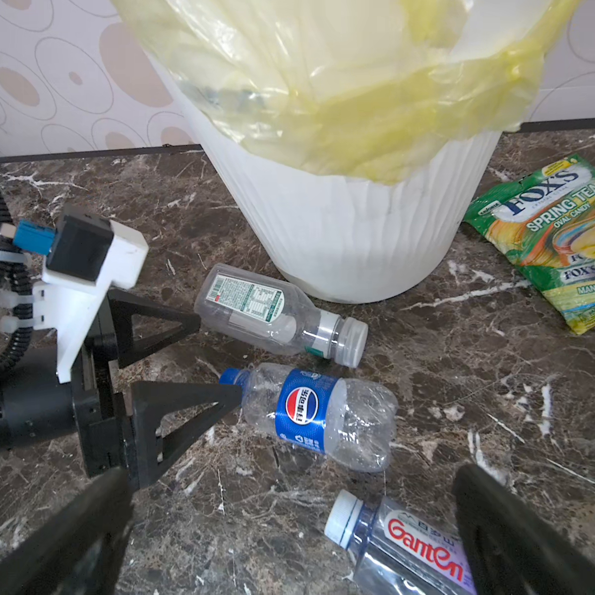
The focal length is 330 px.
[request] Report the horizontal and vertical correction that brings the gripper in line with the white ribbed bin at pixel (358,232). In m, please. Round it.
[reply] 0.05 m right, 0.02 m up
[request] I need to center on the snack packet. Shift left or right?
[reply] right
[request] Need depth of the snack packet from the camera. In m, please. Round it.
[reply] 0.29 m
[request] If the hand keeps moving straight where it points, how far until the fingertips are level with the white ribbed bin? In m, please. Round it.
[reply] 0.16 m
